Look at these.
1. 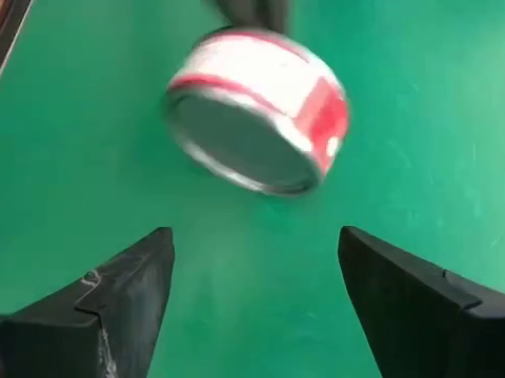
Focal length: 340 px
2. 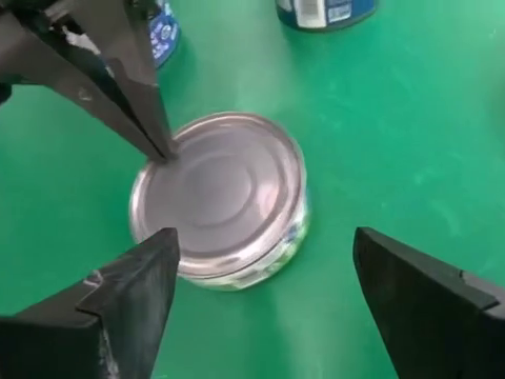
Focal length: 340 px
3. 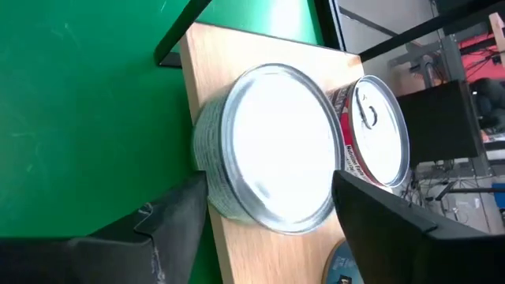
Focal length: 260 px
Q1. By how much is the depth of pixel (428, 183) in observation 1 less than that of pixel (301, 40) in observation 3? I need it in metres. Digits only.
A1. 0.076

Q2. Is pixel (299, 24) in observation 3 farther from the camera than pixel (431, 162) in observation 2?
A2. Yes

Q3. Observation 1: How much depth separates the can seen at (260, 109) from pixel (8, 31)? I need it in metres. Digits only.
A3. 0.115

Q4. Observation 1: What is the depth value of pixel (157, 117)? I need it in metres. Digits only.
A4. 0.219

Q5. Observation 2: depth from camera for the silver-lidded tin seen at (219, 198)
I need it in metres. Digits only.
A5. 0.158

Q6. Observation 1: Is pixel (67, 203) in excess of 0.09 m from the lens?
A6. Yes

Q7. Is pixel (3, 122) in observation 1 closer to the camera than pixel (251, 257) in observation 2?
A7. No

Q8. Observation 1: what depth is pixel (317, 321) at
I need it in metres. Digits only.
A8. 0.176

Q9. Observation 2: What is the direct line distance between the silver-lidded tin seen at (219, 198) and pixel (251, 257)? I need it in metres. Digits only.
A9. 0.032

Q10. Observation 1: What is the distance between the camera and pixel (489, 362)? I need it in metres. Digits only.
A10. 0.058

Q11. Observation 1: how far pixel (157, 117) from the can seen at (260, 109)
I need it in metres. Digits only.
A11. 0.114

